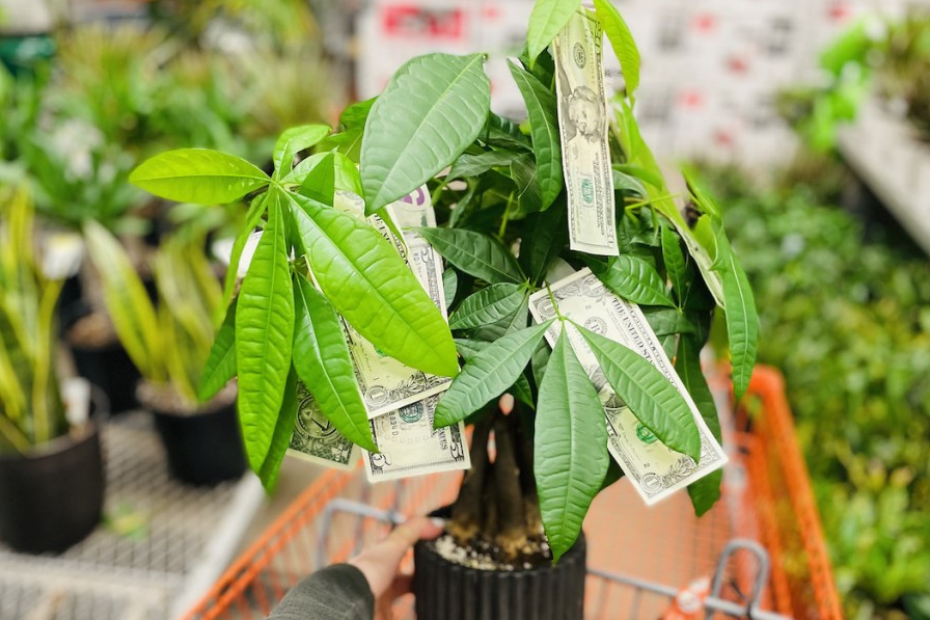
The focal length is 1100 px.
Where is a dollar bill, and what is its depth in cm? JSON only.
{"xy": [584, 135], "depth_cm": 66.2}
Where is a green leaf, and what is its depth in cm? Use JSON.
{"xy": [265, 340], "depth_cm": 63.6}
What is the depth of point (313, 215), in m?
0.616
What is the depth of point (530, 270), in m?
0.701
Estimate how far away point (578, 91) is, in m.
0.658
